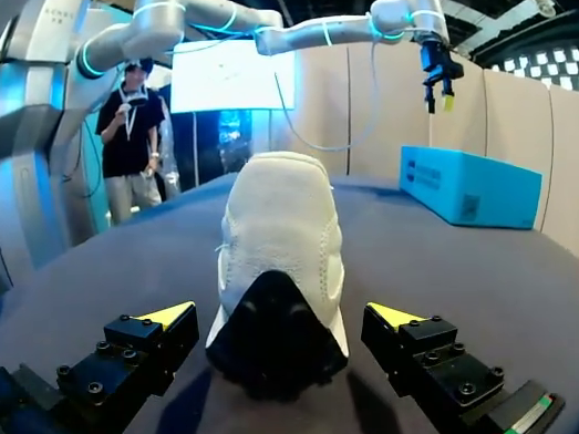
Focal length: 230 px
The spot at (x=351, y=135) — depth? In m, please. 1.802 m
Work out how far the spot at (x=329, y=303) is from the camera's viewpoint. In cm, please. 10.3 cm
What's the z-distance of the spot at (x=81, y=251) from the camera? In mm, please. 248 mm
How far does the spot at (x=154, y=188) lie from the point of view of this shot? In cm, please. 143.3 cm
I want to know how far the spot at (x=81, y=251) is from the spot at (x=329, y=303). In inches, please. 14.4 in
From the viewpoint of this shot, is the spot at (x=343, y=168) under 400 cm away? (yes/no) yes
